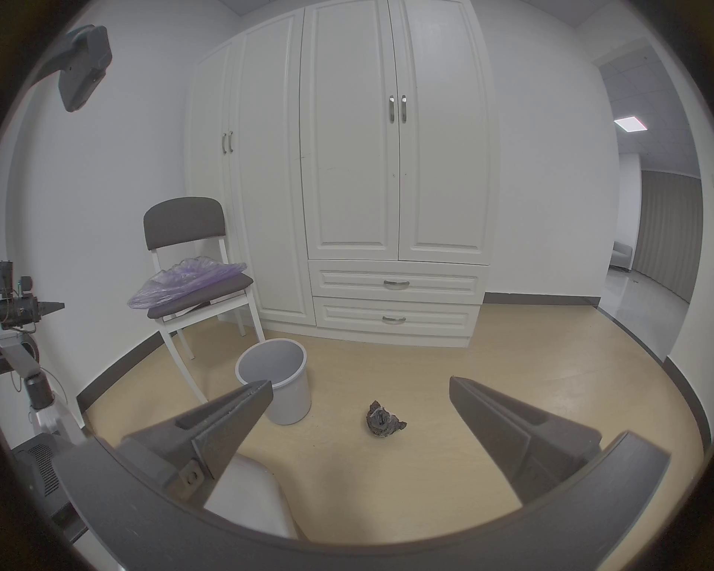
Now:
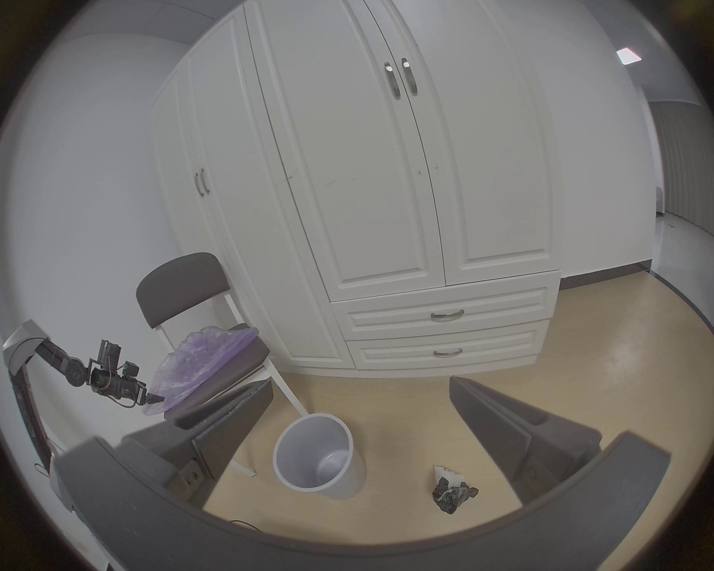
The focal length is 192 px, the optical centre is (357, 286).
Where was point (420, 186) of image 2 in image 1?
[392, 184]
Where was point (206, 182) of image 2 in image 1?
[232, 143]
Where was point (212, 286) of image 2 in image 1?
[212, 228]
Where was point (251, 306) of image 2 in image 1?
[238, 253]
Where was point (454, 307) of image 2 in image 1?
[402, 278]
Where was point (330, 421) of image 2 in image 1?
[289, 343]
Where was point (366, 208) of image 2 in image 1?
[351, 192]
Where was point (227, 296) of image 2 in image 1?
[220, 240]
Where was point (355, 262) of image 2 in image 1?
[335, 229]
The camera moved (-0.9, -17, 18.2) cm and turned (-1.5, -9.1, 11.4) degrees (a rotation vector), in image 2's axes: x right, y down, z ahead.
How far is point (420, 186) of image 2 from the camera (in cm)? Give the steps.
Match in image 1: (392, 184)
Lens distortion: too large to triangulate
Estimated depth ≈ 46.1 cm
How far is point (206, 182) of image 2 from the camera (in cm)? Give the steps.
Match in image 1: (232, 143)
Lens distortion: too large to triangulate
Estimated depth ≈ 59.5 cm
